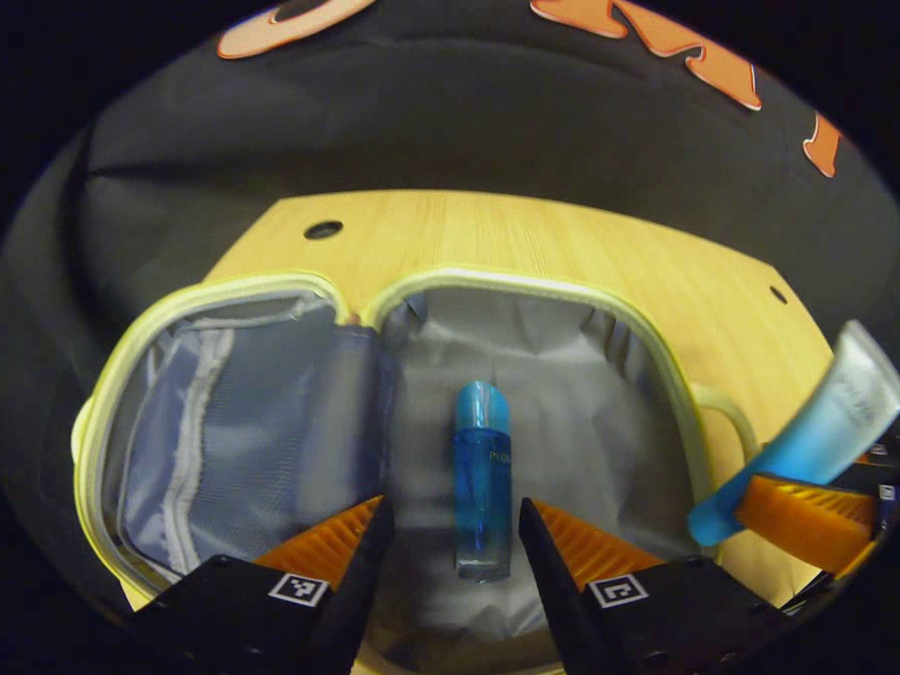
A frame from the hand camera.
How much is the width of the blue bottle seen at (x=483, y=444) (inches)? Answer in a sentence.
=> To grasp the blue bottle seen at (x=483, y=444), the gripper must open about 1.2 in.
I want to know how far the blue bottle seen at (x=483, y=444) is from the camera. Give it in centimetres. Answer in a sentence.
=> Along the camera's viewing axis, the blue bottle seen at (x=483, y=444) is 17.5 cm out.
